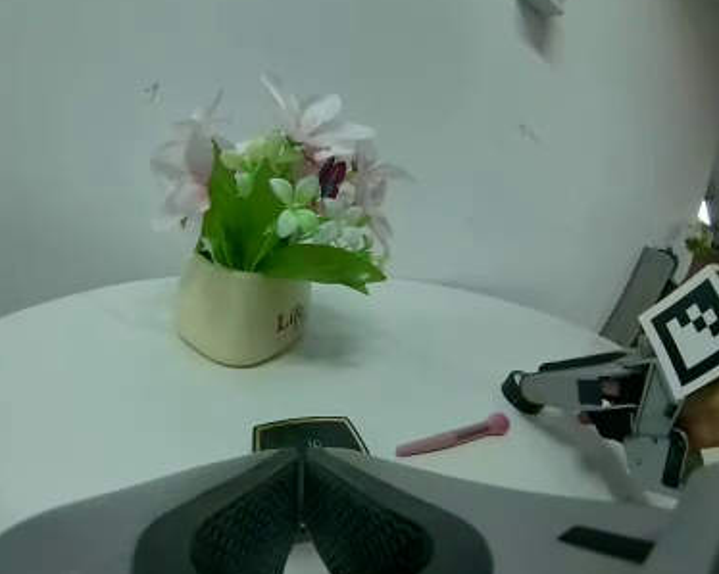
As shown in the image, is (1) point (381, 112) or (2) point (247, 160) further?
(1) point (381, 112)

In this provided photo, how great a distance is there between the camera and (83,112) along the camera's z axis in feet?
0.683

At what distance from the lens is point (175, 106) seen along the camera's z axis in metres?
0.257

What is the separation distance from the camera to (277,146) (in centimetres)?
14.0

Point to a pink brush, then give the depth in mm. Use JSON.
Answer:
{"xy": [450, 436], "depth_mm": 197}

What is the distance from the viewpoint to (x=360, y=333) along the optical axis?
310 mm

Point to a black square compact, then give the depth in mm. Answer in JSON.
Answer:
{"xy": [310, 436], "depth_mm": 149}

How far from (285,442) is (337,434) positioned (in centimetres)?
3.1

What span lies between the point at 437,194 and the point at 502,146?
15.6 cm

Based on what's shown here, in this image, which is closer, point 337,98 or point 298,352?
point 337,98

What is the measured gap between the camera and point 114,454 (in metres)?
0.109

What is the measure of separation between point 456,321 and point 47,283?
0.582 meters

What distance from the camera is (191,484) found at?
0.064 m

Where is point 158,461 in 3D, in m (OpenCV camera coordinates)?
(-0.107, 0.098, 0.118)

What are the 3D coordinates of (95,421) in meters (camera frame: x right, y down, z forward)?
(-0.156, 0.082, 0.118)

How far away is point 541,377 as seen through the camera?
0.807 feet

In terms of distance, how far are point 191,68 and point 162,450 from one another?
14.61 inches

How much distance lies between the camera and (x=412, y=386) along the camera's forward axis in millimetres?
253

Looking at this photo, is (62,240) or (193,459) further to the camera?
(62,240)
